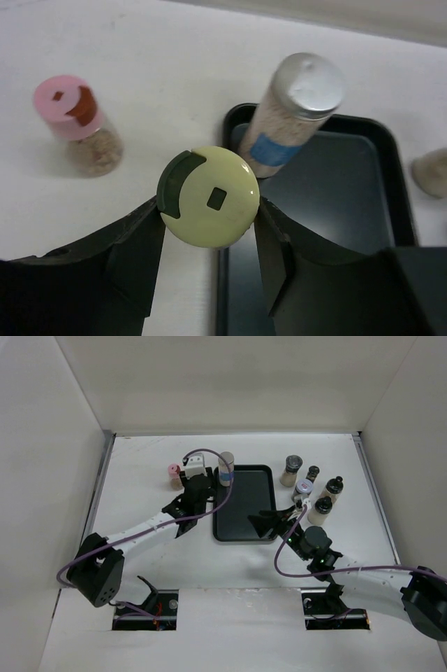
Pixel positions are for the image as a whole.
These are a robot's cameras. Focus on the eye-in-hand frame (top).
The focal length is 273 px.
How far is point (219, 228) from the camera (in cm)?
12.3
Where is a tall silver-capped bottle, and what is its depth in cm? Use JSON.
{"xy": [293, 112], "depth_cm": 21.4}
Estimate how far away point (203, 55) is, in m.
0.40
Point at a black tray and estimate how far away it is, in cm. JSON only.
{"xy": [349, 210], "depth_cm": 34.5}
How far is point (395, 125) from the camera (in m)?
0.41
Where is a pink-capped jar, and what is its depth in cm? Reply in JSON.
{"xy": [73, 122], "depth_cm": 22.2}
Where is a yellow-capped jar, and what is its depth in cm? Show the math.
Pixel: (208, 198)
Edge pixels: (157, 197), (259, 197)
Size in the image = 259 - 157 = 102 px
Real size: about 4.7 cm
Depth = focal length * real size / size in the image = 273 * 4.7 / 102 = 12.6 cm
